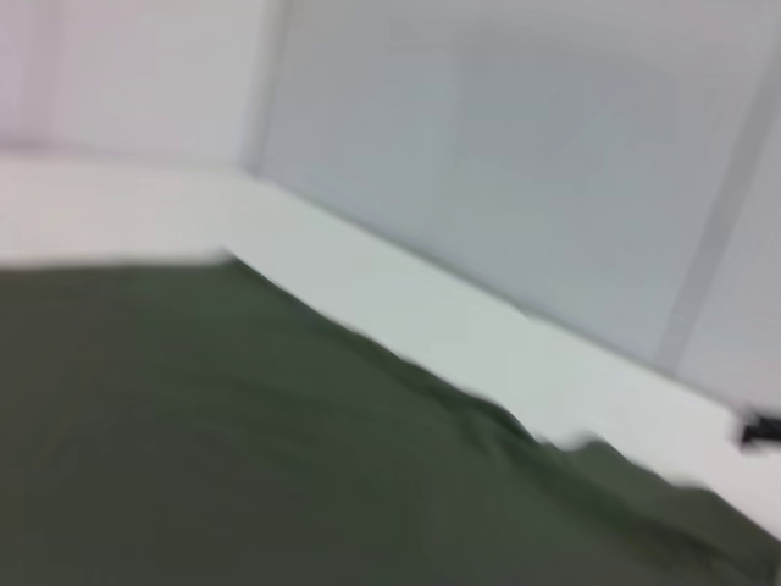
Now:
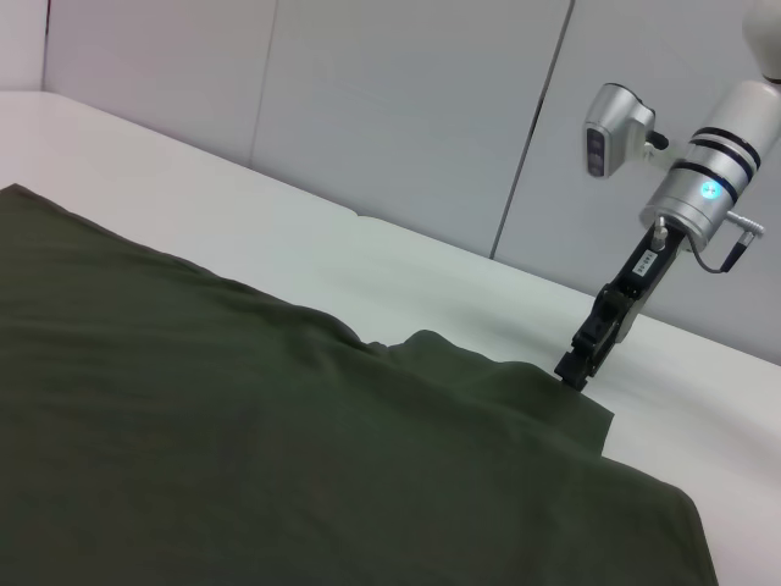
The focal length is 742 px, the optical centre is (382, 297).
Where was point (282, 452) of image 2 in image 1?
[455, 527]
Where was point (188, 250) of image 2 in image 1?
[375, 333]
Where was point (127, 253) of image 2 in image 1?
[324, 328]
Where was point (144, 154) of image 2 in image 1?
[341, 246]
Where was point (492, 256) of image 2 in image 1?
[669, 380]
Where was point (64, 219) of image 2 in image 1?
[274, 293]
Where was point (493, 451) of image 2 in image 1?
[667, 568]
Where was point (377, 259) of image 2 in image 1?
[550, 365]
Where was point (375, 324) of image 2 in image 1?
[546, 425]
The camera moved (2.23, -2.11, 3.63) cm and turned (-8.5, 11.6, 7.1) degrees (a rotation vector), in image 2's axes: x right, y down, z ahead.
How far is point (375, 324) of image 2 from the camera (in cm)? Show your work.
Match in image 1: (546, 425)
Lens distortion: small
With the camera's turn undone = (546, 425) rotated by (8.5, -11.6, -7.1) degrees = (399, 301)
Shift in x = 399 − 375 = 24 px
Pixels from centre = 399 − 382 = 17 px
Depth = (focal length × move right − pixels from centre × move ahead) / shift = (742 × 2.23 − 17 × 3.63) / 24 = (1654.66 − 61.71) / 24 = 1592.95 / 24 = 66.4 cm
